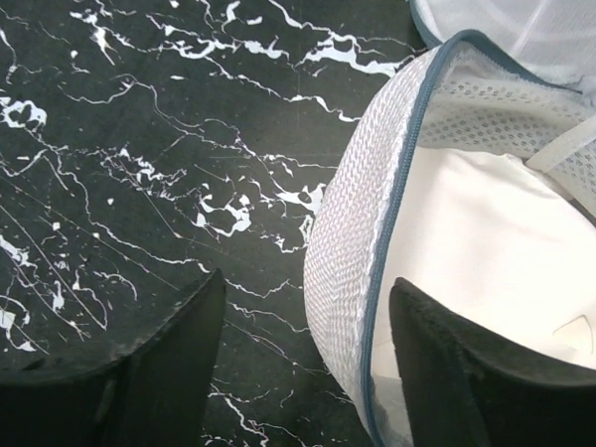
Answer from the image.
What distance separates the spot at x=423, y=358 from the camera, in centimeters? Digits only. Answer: 9.7
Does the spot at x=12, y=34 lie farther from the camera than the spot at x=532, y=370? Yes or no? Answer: yes
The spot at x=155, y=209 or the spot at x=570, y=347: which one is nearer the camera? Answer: spot at x=570, y=347
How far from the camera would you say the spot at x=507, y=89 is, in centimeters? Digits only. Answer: 17.2
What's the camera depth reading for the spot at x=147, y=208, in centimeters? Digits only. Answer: 30.6
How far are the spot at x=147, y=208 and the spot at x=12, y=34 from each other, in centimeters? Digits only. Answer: 19.9
